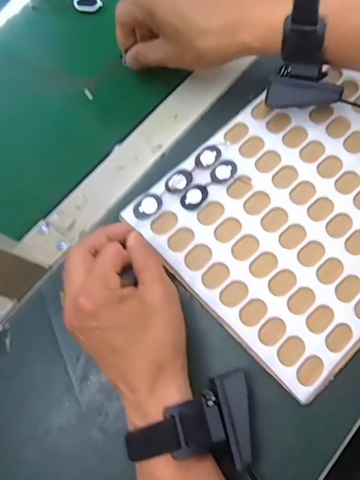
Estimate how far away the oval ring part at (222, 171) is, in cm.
37.8
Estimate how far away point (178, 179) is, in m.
0.37
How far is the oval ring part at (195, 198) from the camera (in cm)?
37.0
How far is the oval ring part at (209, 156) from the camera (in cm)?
38.2
